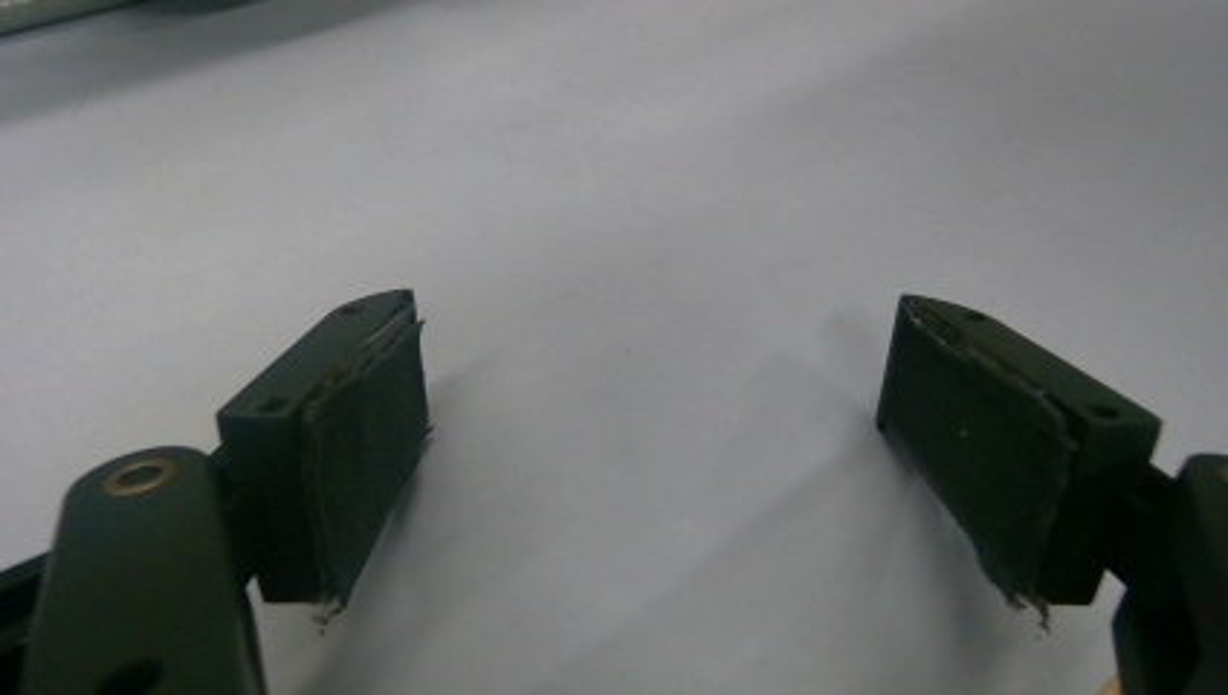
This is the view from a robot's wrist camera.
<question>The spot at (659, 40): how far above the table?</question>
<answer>0mm</answer>
